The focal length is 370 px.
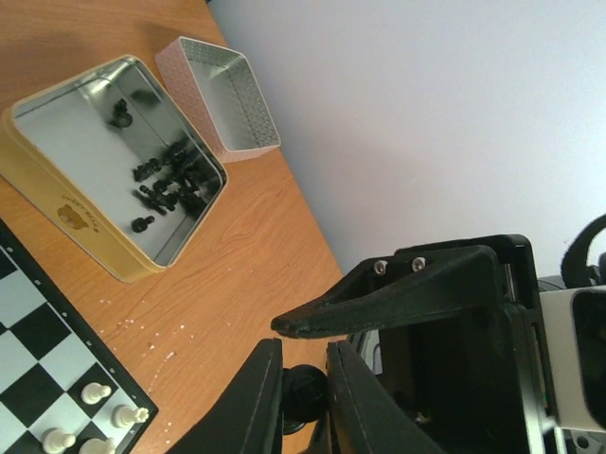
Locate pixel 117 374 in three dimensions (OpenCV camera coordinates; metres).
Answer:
(-0.159, 0.128, 0.322)

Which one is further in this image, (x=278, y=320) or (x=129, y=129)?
(x=129, y=129)

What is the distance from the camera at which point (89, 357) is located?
0.31 metres

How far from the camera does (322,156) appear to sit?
801 mm

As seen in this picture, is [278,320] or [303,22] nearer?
[278,320]

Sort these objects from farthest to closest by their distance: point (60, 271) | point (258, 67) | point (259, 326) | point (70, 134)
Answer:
1. point (258, 67)
2. point (259, 326)
3. point (70, 134)
4. point (60, 271)

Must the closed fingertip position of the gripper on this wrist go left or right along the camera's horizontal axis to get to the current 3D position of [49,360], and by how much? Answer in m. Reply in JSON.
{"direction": "left", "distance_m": 0.193}

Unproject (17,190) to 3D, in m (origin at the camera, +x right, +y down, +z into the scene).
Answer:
(-0.242, -0.032, 0.314)

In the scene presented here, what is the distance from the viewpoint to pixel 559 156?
65.3 cm

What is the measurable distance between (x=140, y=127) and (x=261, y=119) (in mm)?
250

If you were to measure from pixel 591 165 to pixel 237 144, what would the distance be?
61.8 centimetres

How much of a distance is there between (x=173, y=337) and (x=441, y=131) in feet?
1.95

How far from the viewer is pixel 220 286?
48.6 centimetres

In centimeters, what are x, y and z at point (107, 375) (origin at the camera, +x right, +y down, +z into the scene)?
(-16.4, 12.6, 31.3)

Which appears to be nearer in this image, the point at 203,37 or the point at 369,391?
the point at 369,391

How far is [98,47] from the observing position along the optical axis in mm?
437

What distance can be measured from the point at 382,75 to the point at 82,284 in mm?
613

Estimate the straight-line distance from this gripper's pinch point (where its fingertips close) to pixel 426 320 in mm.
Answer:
49

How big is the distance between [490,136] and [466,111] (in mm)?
66

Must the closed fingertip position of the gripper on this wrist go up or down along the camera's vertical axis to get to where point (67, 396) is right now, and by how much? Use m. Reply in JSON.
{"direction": "down", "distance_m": 0.096}

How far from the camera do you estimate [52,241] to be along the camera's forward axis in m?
0.33

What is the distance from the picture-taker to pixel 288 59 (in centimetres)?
74.4

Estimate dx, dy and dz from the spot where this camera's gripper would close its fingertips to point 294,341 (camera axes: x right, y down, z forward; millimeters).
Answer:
(-9, 146, 493)

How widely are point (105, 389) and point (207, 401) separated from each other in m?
0.14

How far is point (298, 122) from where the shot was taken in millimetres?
788

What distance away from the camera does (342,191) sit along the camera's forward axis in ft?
2.69

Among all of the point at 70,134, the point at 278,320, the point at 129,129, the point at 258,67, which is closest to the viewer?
the point at 278,320
